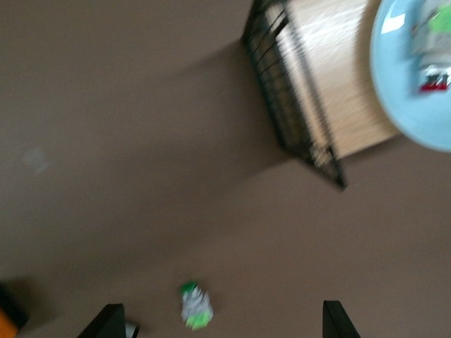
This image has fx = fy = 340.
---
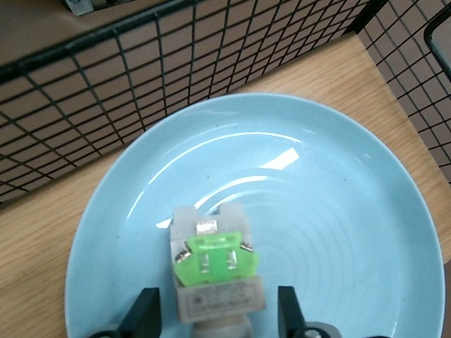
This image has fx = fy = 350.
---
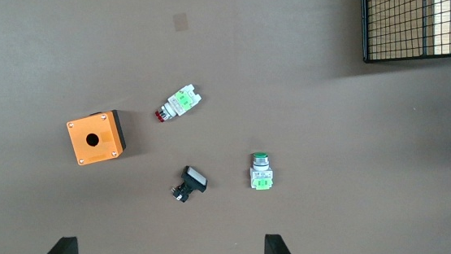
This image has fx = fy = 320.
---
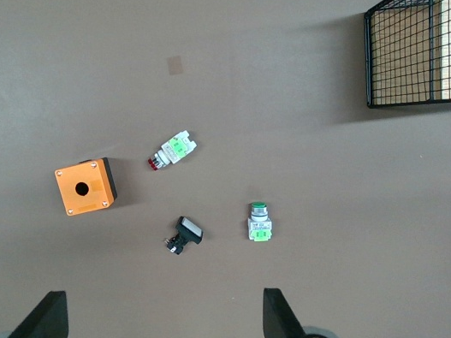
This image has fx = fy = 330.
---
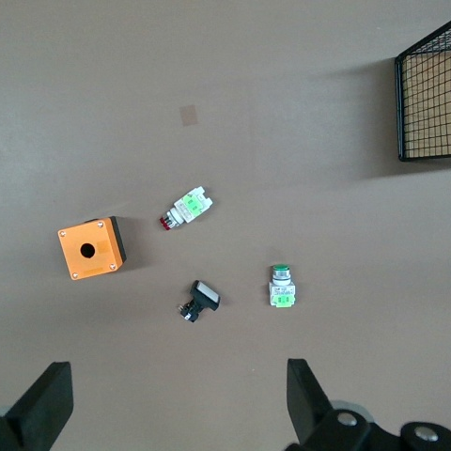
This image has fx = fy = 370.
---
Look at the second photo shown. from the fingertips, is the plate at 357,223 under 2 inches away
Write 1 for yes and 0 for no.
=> 0
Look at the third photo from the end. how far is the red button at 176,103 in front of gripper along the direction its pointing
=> 15.4 inches
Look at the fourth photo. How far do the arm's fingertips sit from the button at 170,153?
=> 15.6 inches
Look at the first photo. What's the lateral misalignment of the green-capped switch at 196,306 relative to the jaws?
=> 2.6 inches to the left
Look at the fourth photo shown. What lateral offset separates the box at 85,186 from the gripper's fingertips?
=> 6.1 inches to the left
